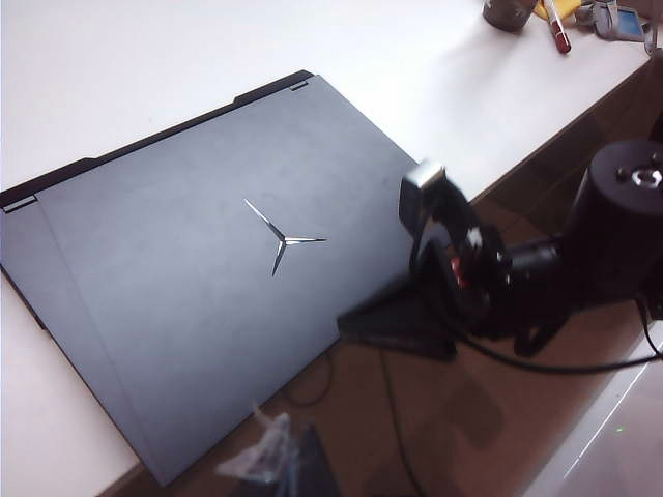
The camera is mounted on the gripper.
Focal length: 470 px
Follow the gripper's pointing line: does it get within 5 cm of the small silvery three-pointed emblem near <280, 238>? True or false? false
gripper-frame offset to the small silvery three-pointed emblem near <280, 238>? left by 4.6 cm, down by 11.1 cm, forward by 29.9 cm
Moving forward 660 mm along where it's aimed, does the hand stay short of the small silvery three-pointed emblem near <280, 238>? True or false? false
